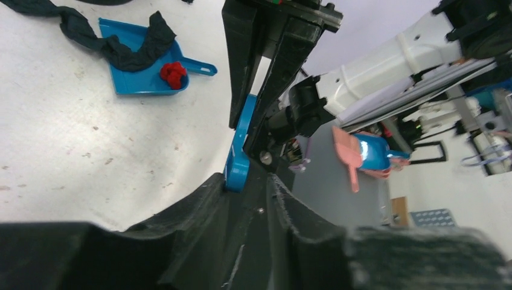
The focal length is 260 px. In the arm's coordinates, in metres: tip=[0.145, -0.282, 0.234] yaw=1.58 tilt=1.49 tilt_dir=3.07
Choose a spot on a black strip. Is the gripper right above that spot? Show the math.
Black strip: at (115, 51)
Where the gripper would land: (115, 242)
Error right in the picture ≈ -0.078 m
Error up in the picture ≈ 0.237 m
Picture right, in the arm's axes = (cos(yaw), sin(yaw)) = (cos(1.58), sin(1.58)) = (-0.009, 1.000)
Picture up, in the arm's axes = (-sin(yaw), cos(yaw)) = (-1.000, -0.009)
Move = error right * picture right + error up * picture up = -0.078 * (-0.009, 1.000) + 0.237 * (-1.000, -0.009) = (-0.236, -0.080) m
Target = tip + move = (0.145, -0.282) + (-0.236, -0.080) = (-0.091, -0.362) m
Length of the move = sqrt((-0.236)^2 + (-0.080)^2) = 0.249 m
Lined up (within 0.02 m)? 0.249 >= 0.02, so no
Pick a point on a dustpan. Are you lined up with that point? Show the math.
Dustpan: at (136, 84)
Where the gripper would land: (115, 242)
Error right in the picture ≈ -0.036 m (as if seen from straight overhead; perspective puts the point's pixel right of the landing spot)
Error up in the picture ≈ 0.213 m
Picture right, in the arm's axes = (cos(yaw), sin(yaw)) = (cos(1.58), sin(1.58)) = (-0.009, 1.000)
Picture up, in the arm's axes = (-sin(yaw), cos(yaw)) = (-1.000, -0.009)
Move = error right * picture right + error up * picture up = -0.036 * (-0.009, 1.000) + 0.213 * (-1.000, -0.009) = (-0.213, -0.038) m
Target = tip + move = (0.145, -0.282) + (-0.213, -0.038) = (-0.068, -0.320) m
Length of the move = sqrt((-0.213)^2 + (-0.038)^2) = 0.216 m
Lined up (within 0.02 m)? 0.216 >= 0.02, so no
